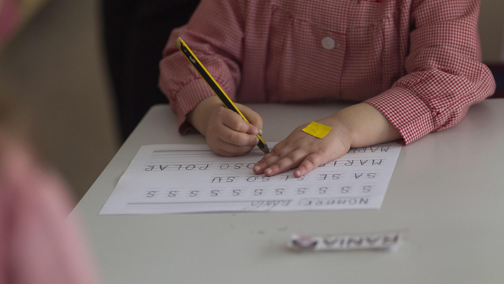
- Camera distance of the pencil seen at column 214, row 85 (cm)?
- About 84.6cm.
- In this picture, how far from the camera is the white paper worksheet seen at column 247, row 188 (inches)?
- About 29.7in.
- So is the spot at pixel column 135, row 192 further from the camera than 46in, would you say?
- Nope.
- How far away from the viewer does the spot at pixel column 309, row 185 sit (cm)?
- About 75.5cm.
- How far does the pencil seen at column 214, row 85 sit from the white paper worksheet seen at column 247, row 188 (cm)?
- About 15.0cm.
